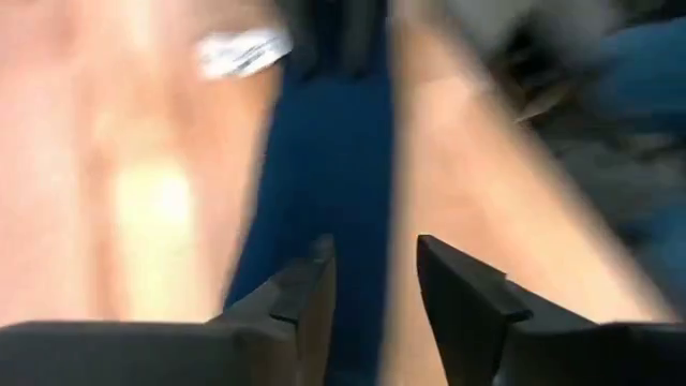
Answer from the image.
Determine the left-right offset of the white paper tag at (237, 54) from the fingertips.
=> 8.6cm left
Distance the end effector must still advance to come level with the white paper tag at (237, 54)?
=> 16.2cm
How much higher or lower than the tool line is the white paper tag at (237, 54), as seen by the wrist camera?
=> 6.7cm up
